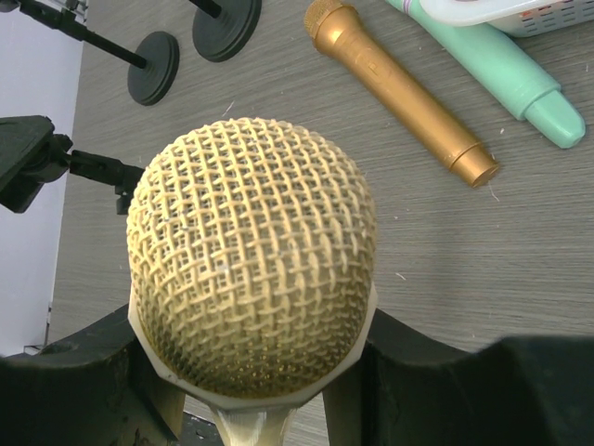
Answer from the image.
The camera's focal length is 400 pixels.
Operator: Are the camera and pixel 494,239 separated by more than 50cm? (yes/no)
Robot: No
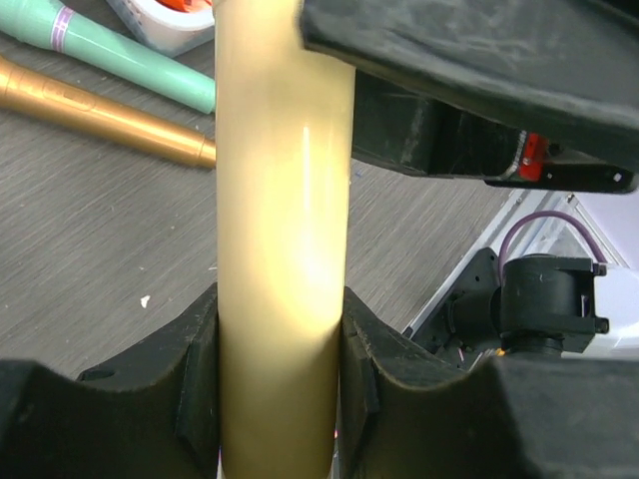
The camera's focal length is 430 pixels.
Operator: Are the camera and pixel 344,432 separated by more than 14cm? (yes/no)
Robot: No
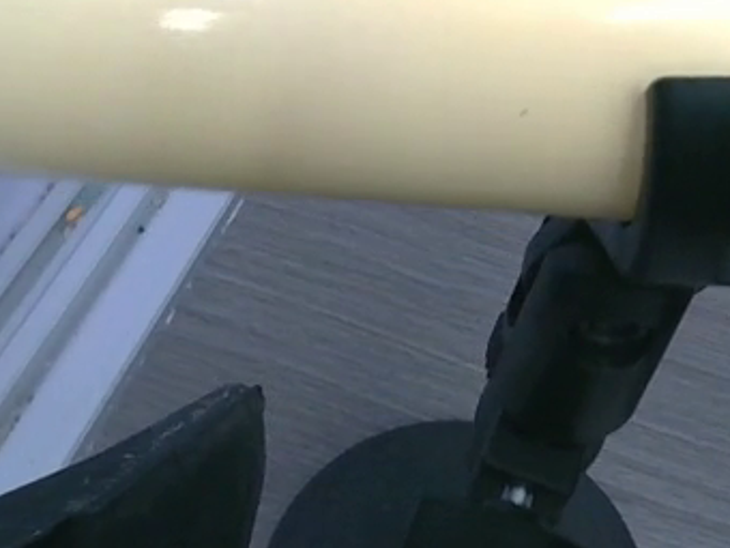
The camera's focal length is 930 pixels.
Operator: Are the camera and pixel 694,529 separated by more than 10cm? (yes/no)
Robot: Yes
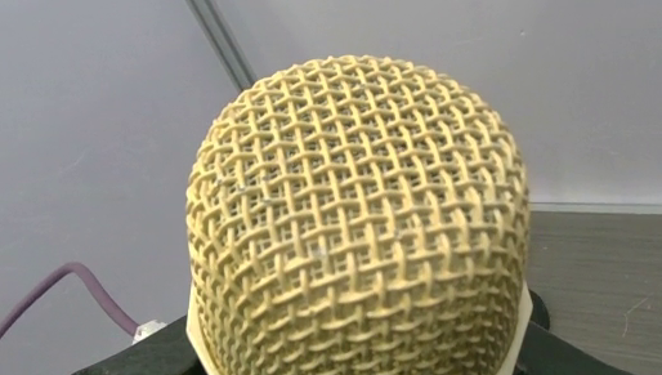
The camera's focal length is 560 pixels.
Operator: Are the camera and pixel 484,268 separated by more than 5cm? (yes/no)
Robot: Yes
